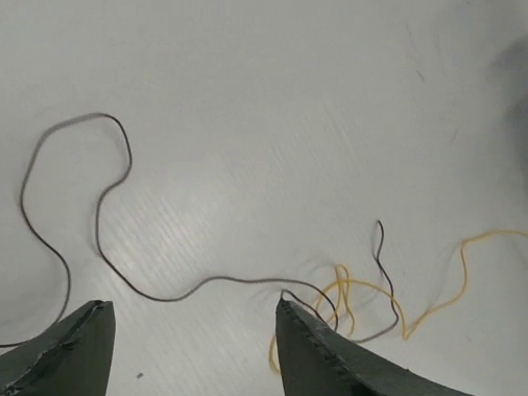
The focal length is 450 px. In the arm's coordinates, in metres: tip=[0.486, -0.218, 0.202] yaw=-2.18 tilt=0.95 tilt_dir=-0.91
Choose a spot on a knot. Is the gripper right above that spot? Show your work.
Knot: at (340, 298)
Where the gripper would land: (101, 288)
Error right in the picture ~ 0.210 m
Error up in the picture ~ -0.013 m
Picture right, in the arm's axes = (cos(yaw), sin(yaw)) = (cos(-2.18), sin(-2.18)) = (-0.572, -0.820)
Picture up, in the arm's axes = (-sin(yaw), cos(yaw)) = (0.820, -0.572)
Move = error right * picture right + error up * picture up = 0.210 * (-0.572, -0.820) + (-0.013) * (0.820, -0.572) = (-0.131, -0.165) m
Target = tip + move = (0.486, -0.218) + (-0.131, -0.165) = (0.355, -0.383) m
Distance to move = sqrt((-0.131)**2 + (-0.165)**2) = 0.211 m
Lined up (within 0.02 m)? 0.211 >= 0.02, so no
